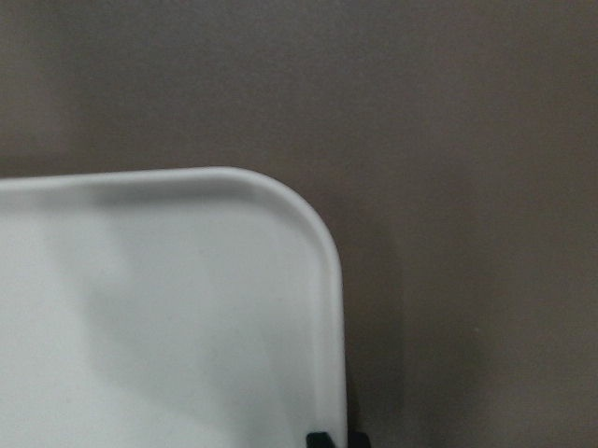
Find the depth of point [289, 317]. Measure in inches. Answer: 5.6 in.
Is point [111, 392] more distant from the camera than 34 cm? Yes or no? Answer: No.
